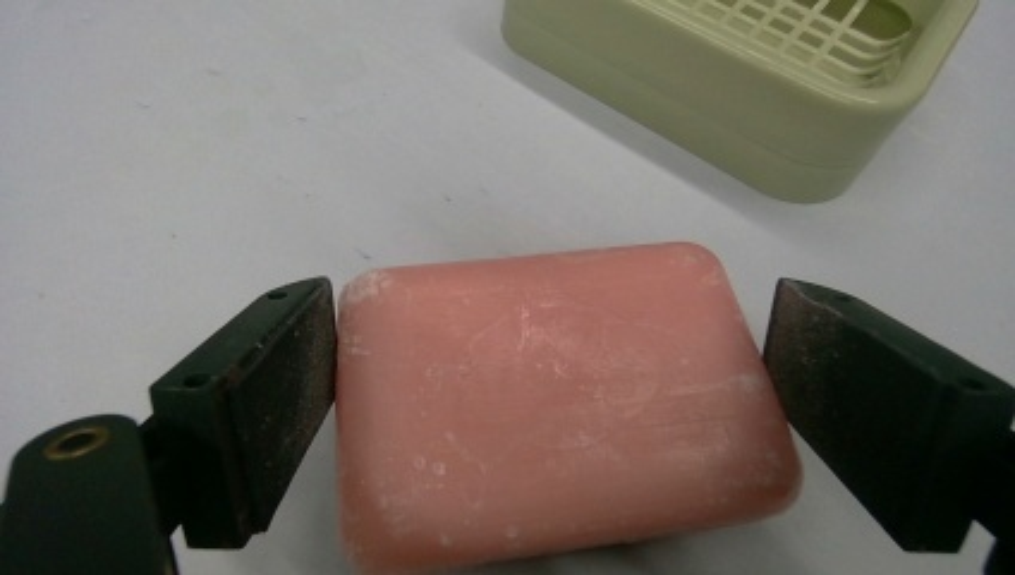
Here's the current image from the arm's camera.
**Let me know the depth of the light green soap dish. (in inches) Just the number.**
5

